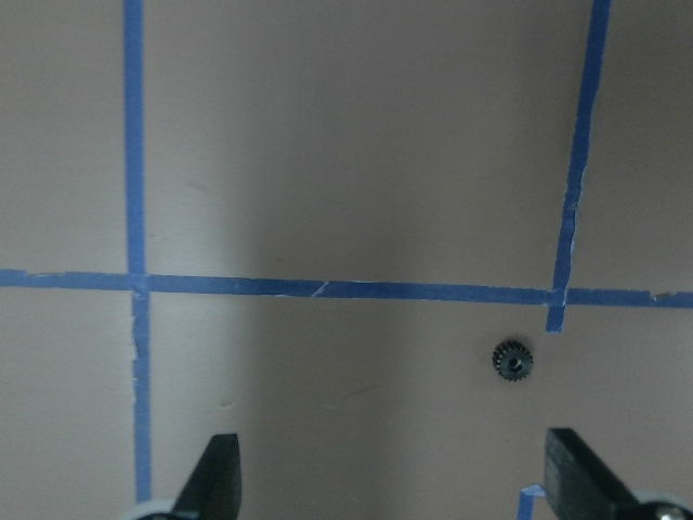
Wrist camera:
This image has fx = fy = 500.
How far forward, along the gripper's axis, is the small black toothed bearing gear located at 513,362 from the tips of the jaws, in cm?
About 13.9 cm.

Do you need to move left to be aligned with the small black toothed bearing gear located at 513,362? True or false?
False.

